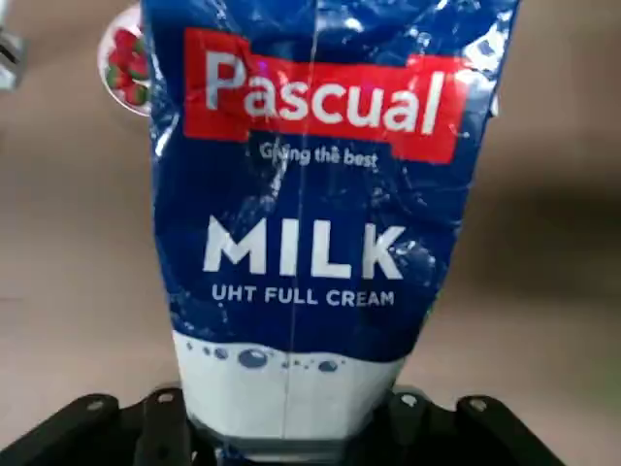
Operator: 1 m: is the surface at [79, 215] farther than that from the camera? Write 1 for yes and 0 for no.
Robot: 0
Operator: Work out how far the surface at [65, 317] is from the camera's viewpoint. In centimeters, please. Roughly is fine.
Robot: 48 cm
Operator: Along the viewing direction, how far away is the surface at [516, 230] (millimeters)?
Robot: 528 mm
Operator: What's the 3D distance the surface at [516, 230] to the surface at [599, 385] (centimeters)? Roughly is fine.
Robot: 23 cm
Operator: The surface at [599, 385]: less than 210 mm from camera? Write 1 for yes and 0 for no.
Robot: 0
